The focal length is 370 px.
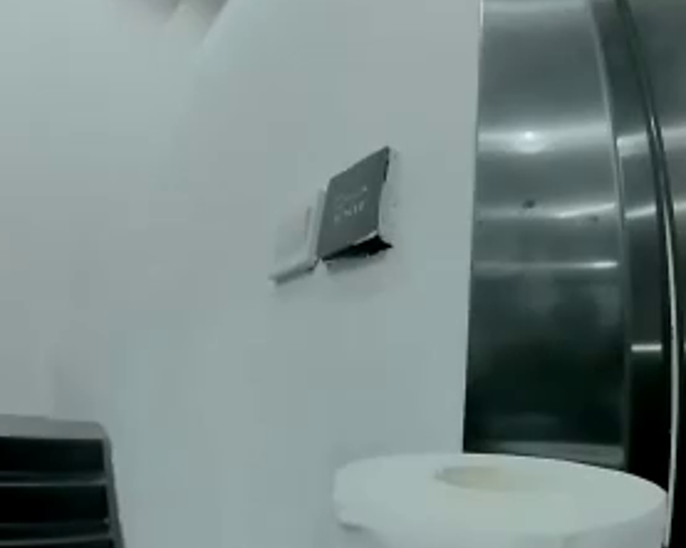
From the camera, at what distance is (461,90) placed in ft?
0.99

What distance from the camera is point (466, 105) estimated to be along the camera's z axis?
0.29 metres

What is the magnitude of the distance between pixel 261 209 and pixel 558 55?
44.0cm

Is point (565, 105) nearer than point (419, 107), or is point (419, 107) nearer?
point (565, 105)

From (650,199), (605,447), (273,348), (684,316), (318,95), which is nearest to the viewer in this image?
(605,447)

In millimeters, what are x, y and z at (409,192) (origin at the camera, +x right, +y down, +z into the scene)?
(52, -67, 310)

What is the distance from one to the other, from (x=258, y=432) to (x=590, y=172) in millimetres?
400

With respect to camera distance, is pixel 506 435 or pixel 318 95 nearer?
pixel 506 435

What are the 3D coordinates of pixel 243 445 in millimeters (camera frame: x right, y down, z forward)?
(-128, 196, 431)

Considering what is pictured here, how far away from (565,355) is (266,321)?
0.37m

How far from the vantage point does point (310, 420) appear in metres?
0.33

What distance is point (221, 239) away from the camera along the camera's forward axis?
66.4 centimetres

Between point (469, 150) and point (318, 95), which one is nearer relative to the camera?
point (469, 150)

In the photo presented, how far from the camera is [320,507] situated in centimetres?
28.9

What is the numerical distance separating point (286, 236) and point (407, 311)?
22.7 cm

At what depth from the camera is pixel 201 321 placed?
64.6 centimetres

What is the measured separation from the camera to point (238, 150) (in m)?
0.74

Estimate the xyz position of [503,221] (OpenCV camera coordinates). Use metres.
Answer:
(0.075, -0.028, 0.171)

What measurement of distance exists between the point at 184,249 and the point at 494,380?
0.81 m

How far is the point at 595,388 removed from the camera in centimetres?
11.3

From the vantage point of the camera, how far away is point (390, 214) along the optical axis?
0.32m

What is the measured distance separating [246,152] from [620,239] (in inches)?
26.24

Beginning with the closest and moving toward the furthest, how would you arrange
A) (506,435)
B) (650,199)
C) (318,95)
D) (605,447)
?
(605,447)
(506,435)
(650,199)
(318,95)
